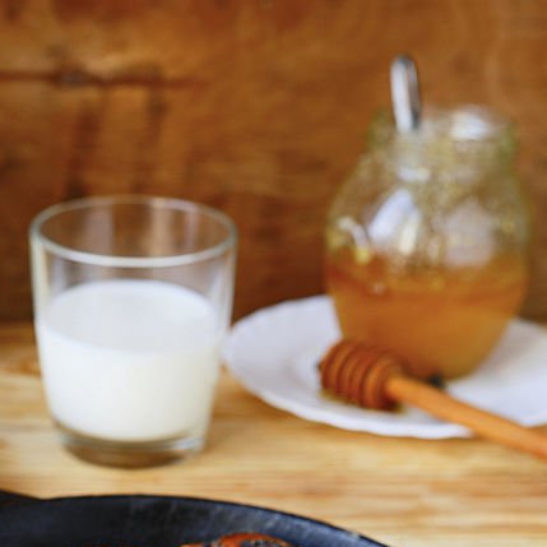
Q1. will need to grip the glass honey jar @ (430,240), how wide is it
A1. 96 mm

